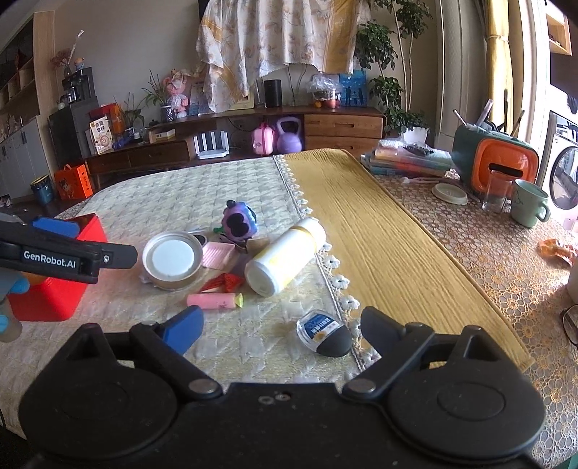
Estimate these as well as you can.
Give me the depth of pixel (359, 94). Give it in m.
1.623 m
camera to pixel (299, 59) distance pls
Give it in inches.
57.1 in
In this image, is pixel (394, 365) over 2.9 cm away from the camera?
yep
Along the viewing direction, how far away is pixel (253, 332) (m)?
0.246 m
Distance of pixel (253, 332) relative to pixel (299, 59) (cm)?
178.1 cm
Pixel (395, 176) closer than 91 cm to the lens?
yep
